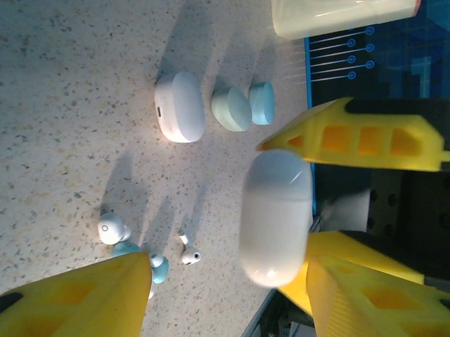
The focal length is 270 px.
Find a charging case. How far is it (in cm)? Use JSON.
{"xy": [180, 110], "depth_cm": 21.9}
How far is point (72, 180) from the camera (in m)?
0.170
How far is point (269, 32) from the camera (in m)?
0.442
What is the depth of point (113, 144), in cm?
19.6
